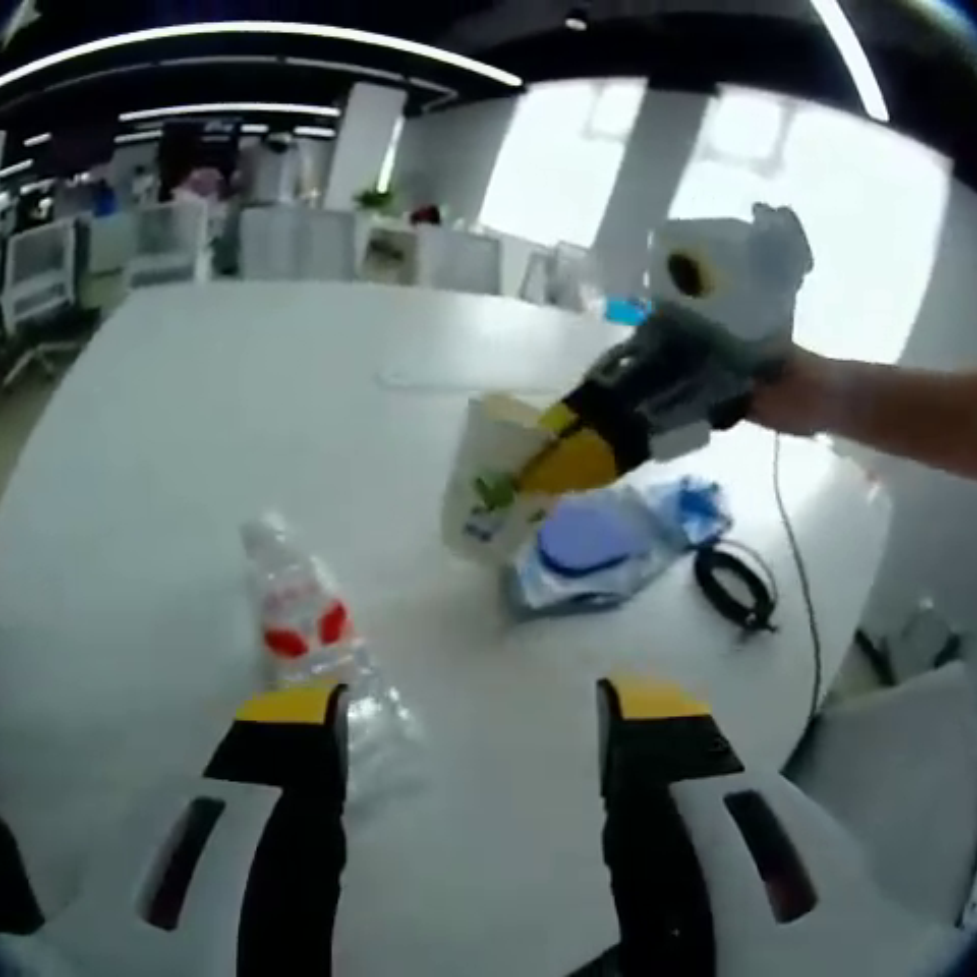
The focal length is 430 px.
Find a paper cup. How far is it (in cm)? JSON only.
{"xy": [489, 518], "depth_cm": 22.9}
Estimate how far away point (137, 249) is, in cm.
149.9
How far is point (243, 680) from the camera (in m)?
0.211
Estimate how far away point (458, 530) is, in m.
0.243
